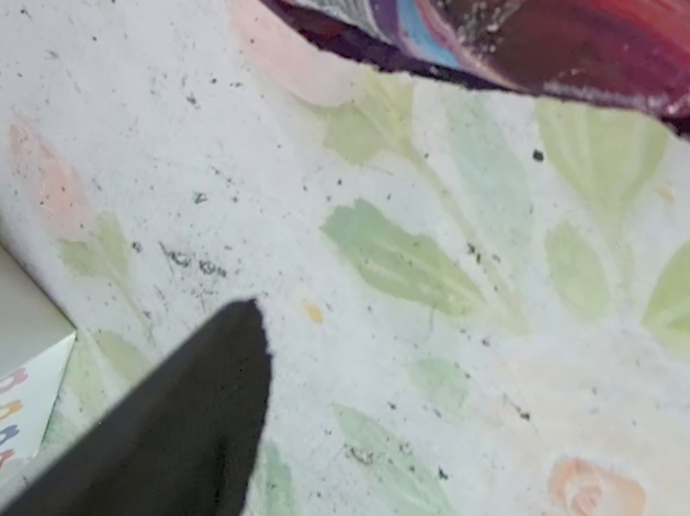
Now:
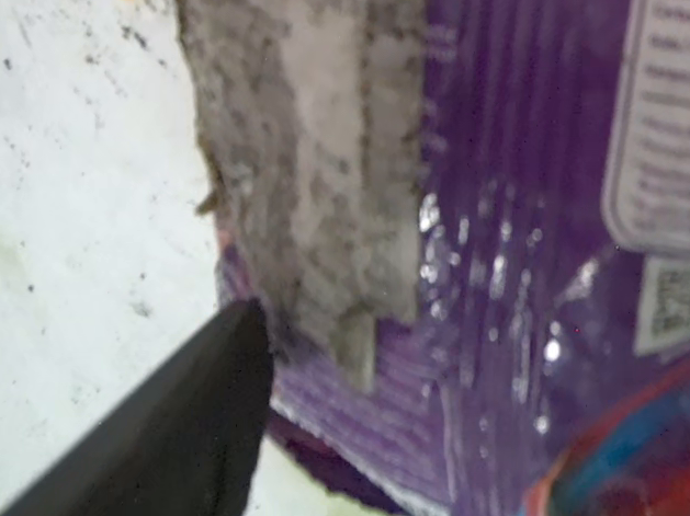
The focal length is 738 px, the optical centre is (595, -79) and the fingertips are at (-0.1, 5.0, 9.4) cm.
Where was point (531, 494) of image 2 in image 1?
out of view
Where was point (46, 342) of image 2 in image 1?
[128, 45]
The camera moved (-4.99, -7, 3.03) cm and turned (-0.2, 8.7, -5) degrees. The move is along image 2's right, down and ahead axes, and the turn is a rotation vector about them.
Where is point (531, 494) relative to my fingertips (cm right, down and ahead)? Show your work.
Match in image 1: out of view, so can't triangulate
Depth by eye ≈ 8.5 cm
Right of the camera ≈ -0.7 cm
Down from the camera ≈ 6.2 cm
From the fingertips = (right, down, depth) - fingertips = (-0.7, 6.2, 8.5) - (-0.1, 5.0, 9.4) = (-0.6, 1.2, -0.9) cm
Between the fingers? yes
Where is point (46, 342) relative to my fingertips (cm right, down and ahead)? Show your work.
Match in image 1: (128, 45)
Lens distortion: small
With the camera's turn undone = (128, 45) rotated by (0.2, -8.7, 5) degrees = (-57, 6)
Parallax in y = 6 - 342 = -336 px
Pixels from centre = 6 - (-79) = 85 px
Depth = (focal length * move down - pixels from centre * move ahead) / parallax = (738 * (-7) - 85 * 3.03) / (-336) = (-5166 - 257.55) / (-336) = -5423.55 / (-336) = 16.1 cm
Right of the camera ≈ -12.0 cm
Down from the camera ≈ 8.5 cm
From the fingertips = (right, down, depth) - fingertips = (-12.0, 8.5, 16.1) - (-0.1, 5.0, 9.4) = (-11.9, 3.5, 6.7) cm
Between the fingers? no
